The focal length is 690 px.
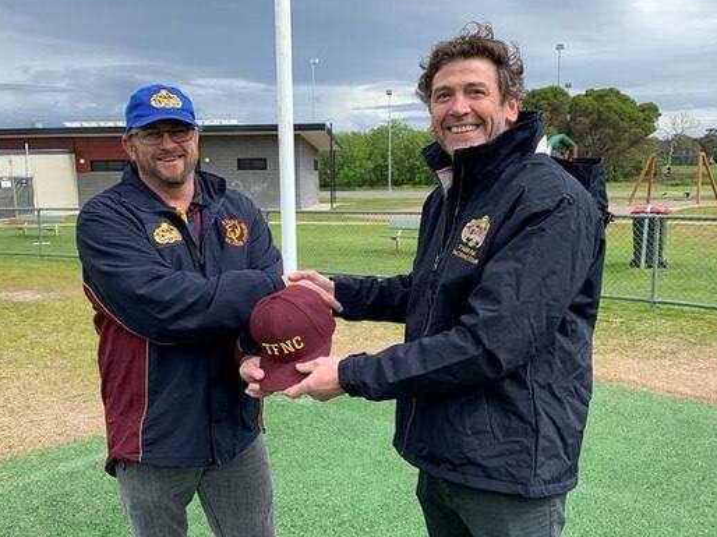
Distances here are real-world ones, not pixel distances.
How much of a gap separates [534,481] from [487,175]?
808mm

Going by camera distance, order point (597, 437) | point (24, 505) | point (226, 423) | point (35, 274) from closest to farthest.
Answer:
point (226, 423), point (24, 505), point (597, 437), point (35, 274)

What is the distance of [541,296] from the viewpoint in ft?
5.52

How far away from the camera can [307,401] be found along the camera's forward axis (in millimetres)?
5586

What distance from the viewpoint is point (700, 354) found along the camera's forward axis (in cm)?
704

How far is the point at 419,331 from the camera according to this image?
203 cm

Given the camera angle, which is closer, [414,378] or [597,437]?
[414,378]

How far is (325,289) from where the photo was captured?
2.42 meters

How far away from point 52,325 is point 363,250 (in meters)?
8.76

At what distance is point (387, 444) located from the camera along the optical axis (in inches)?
183

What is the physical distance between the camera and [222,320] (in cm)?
203

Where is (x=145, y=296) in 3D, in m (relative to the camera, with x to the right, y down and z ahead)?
(-0.61, 0.08, 1.96)

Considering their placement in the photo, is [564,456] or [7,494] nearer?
[564,456]

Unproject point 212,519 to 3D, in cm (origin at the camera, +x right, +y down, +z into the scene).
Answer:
(-53, 91, 247)

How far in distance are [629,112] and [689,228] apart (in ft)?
127

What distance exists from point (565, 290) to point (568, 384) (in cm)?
28

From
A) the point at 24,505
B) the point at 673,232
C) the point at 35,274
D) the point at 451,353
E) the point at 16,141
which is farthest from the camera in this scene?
the point at 16,141

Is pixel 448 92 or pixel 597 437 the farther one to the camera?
pixel 597 437

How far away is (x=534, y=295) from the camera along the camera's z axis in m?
1.68

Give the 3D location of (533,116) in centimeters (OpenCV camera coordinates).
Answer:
(48, -41, 192)

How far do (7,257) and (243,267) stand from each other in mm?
15907

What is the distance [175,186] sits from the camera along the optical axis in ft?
7.42

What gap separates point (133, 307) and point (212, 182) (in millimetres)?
652
